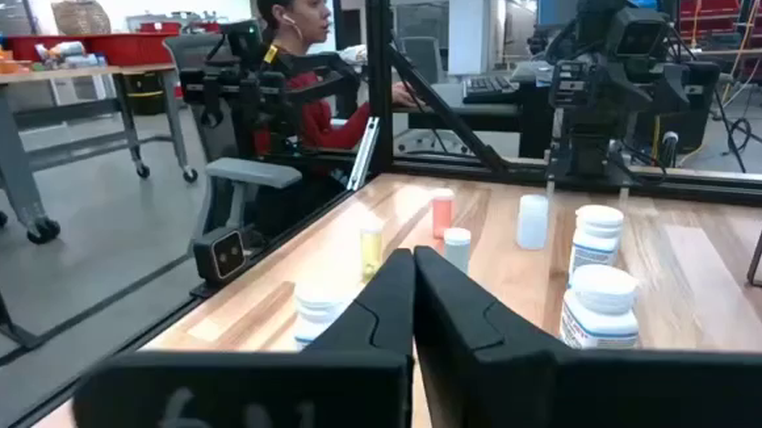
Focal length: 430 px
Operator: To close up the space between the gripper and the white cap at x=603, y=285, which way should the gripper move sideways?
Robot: right
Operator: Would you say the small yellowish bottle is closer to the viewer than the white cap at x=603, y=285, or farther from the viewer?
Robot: farther
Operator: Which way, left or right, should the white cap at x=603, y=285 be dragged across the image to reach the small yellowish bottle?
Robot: left
